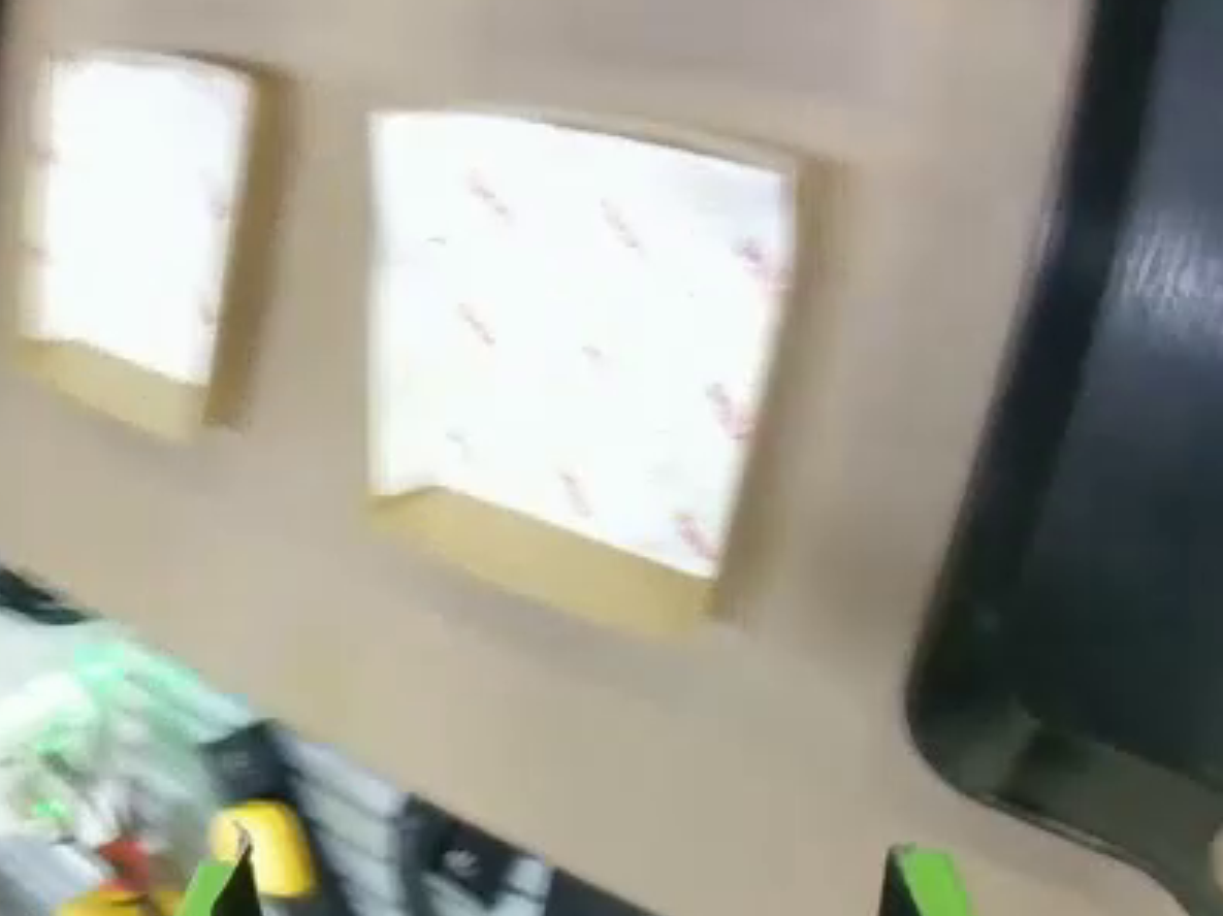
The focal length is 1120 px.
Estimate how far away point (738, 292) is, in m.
0.32
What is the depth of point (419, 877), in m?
0.64
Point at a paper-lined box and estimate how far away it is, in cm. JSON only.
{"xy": [583, 283], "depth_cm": 34.5}
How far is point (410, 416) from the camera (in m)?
0.37
